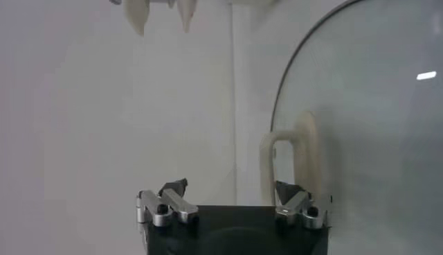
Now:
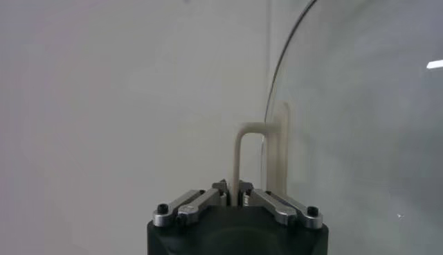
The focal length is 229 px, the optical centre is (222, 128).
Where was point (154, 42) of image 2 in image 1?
[108, 71]
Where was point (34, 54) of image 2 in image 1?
out of view
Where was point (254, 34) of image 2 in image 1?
[212, 60]
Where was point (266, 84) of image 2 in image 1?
[227, 108]
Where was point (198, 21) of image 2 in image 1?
[154, 49]
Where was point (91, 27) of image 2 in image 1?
[37, 57]
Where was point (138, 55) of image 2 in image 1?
[91, 85]
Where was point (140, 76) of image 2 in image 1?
[94, 107]
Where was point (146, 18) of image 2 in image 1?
[98, 47]
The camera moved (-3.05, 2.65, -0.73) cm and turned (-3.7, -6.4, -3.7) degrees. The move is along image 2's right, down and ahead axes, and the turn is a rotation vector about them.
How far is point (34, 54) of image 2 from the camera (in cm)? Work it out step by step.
Same point in image 1: out of view, so can't triangulate
Depth ≈ 55.4 cm
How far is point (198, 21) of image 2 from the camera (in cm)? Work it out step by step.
Same point in image 1: (154, 49)
Lens distortion: small
With the camera's turn undone = (154, 49) rotated by (3.7, 6.4, 3.7) degrees = (185, 31)
Shift in x = 185 − 198 = -13 px
Pixels from centre = 185 − 222 = -37 px
Depth = (focal length × move right − pixels from centre × move ahead) / shift = (229 × (-3.05) − (-37) × (-0.73)) / (-13) = (-698.45 − 27.01) / (-13) = -725.46 / (-13) = 55.8 cm
